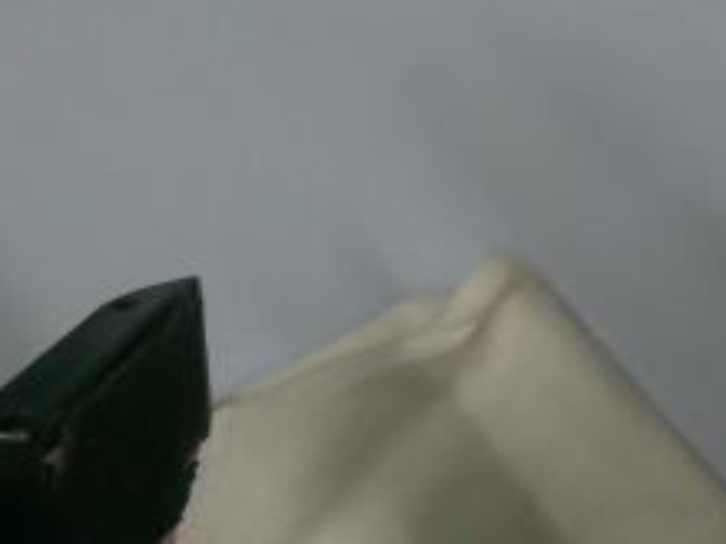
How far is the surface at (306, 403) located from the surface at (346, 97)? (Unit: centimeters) Approximately 8.2 centimeters
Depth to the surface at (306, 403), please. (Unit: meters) Approximately 0.155 meters
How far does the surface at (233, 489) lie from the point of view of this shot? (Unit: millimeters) Approximately 150 millimeters
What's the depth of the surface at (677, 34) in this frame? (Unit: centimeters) Approximately 18.1 centimeters
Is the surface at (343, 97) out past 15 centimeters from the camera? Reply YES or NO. YES
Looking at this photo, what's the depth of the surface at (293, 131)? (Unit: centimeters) Approximately 18.9 centimeters
